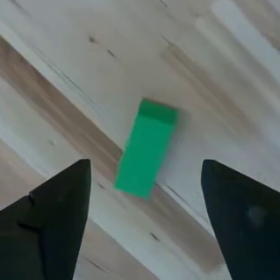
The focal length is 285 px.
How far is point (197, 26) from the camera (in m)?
0.13
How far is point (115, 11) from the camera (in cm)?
13.4
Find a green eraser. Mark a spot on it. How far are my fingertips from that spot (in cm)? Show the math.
Where the fingertips would meet: pixel (152, 174), depth ≈ 11.0 cm
Green eraser: pixel (148, 143), depth ≈ 14.4 cm
Forward = object depth - fingertip depth = 14.4 - 11.0 = 3.4 cm
Right of the fingertips ≈ 0.2 cm
Down from the fingertips ≈ -1.0 cm
Total distance = √(forward² + right² + down²) = √(3.4² + 0.2² + (-1.0)²) = 3.5 cm
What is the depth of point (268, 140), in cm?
14.4
